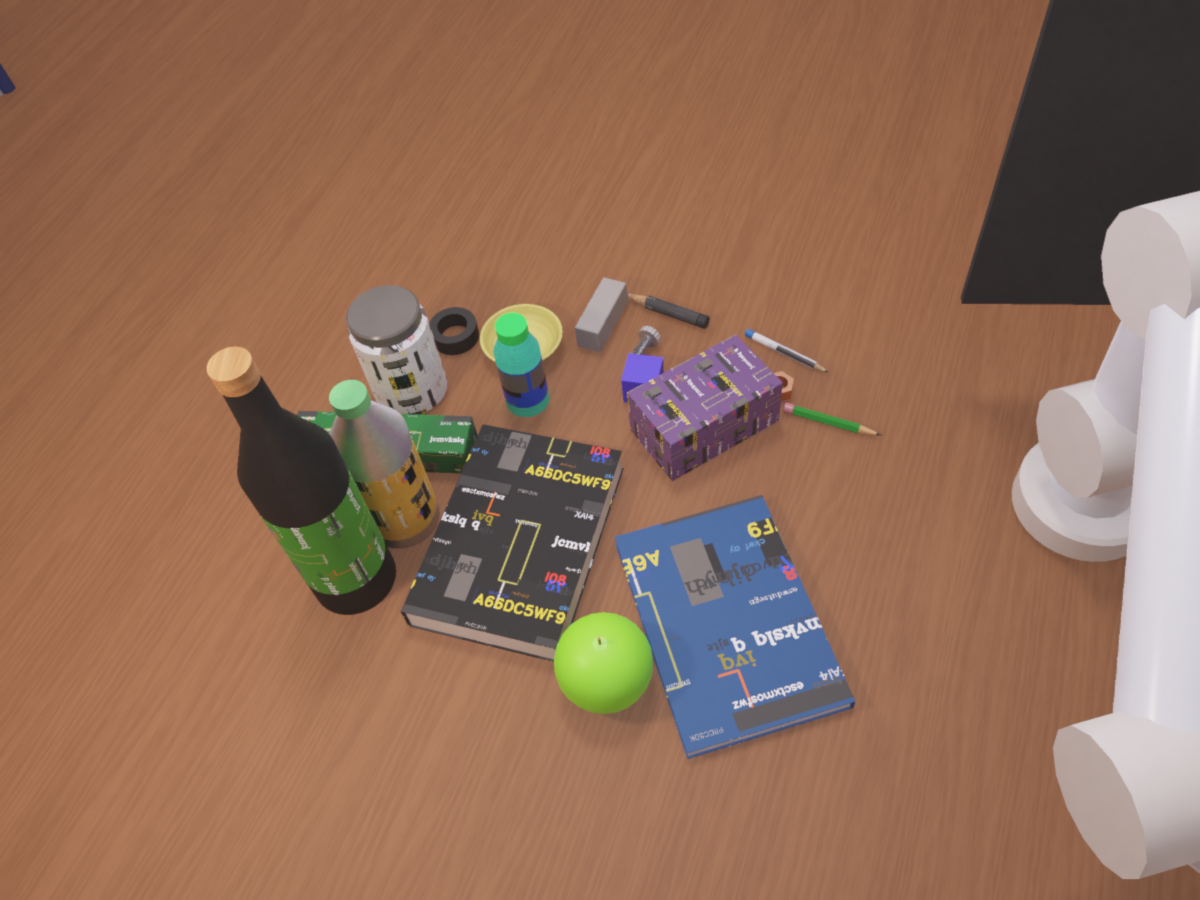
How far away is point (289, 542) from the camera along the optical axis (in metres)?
0.793

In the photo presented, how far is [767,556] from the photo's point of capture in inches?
34.56

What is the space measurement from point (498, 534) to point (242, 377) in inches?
11.74

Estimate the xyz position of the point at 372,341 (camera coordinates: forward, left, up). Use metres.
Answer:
(0.924, 0.209, 0.100)

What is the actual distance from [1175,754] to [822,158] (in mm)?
818

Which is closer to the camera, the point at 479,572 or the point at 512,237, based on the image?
the point at 479,572

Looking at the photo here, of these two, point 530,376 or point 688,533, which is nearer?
point 688,533

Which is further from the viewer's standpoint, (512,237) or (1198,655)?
(512,237)

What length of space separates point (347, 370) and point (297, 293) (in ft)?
0.458

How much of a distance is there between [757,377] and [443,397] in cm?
32.1

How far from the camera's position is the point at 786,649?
2.713ft

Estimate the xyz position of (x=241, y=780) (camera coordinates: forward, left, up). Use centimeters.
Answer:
(81.6, 29.0, -26.8)

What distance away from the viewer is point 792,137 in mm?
1221

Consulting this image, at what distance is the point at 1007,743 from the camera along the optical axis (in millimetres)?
783

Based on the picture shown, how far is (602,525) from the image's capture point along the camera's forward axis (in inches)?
36.34

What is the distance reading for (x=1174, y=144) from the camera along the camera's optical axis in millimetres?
746

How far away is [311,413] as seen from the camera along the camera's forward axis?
986 mm

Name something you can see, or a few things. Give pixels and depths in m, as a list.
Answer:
- book (730,627): 0.842 m
- bottle (304,492): 0.744 m
